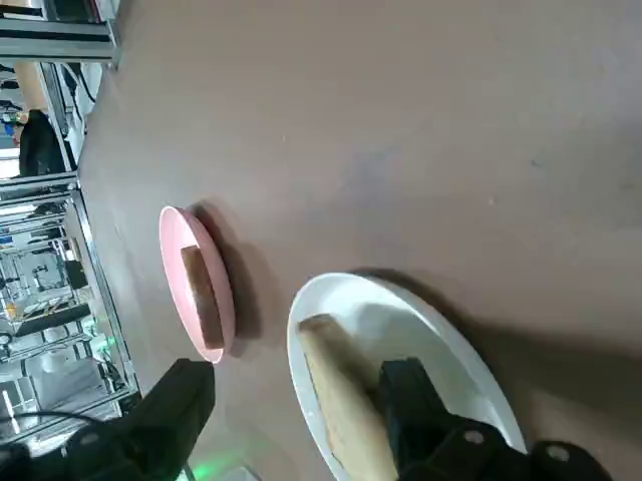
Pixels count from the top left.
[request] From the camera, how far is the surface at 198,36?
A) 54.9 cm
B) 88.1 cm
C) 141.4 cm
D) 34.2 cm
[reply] D)
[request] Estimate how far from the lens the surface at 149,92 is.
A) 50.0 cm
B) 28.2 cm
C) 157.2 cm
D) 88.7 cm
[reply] A)
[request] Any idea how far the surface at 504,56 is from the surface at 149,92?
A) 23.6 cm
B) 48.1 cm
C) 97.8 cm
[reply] B)
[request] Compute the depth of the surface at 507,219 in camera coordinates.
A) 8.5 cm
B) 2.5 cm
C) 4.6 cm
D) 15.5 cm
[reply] D)
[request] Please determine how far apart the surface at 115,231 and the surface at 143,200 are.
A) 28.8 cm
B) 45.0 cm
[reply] B)
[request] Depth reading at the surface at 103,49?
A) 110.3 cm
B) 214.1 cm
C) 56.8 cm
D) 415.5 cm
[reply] C)
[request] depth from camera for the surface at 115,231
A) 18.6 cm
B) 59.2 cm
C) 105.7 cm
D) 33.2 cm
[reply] C)
